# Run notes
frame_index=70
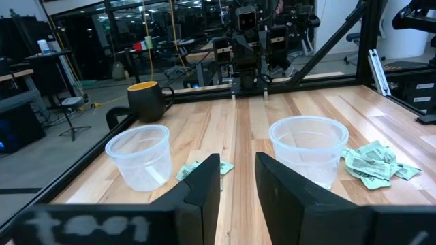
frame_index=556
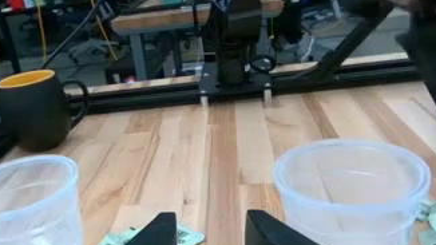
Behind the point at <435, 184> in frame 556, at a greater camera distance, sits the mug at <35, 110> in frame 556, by 0.5 feet.
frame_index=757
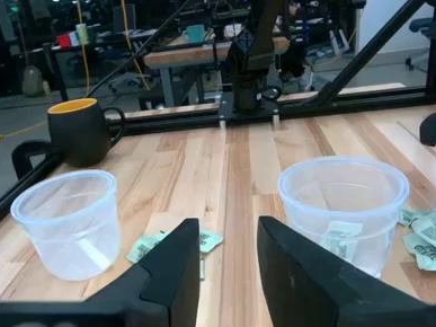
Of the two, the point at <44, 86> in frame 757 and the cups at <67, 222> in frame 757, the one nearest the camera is the cups at <67, 222> in frame 757.
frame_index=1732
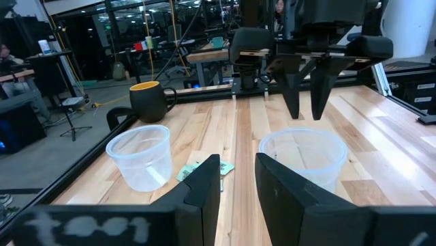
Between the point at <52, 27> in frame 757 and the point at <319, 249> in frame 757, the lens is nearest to the point at <319, 249> in frame 757.
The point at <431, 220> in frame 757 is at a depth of 1.2 feet.
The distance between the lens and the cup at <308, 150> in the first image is 0.9 feet.
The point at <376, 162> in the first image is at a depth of 1.1 feet.
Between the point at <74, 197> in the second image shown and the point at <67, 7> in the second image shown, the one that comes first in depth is the point at <74, 197> in the second image shown.
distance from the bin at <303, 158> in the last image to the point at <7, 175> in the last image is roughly 10.3 feet
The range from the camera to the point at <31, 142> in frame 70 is 9.9 feet.
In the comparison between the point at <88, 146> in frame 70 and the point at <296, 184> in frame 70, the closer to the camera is the point at <296, 184> in frame 70.
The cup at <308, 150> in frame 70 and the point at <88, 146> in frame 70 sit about 9.6 feet from each other.
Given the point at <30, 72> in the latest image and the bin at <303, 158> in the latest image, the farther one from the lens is the point at <30, 72> in the latest image.
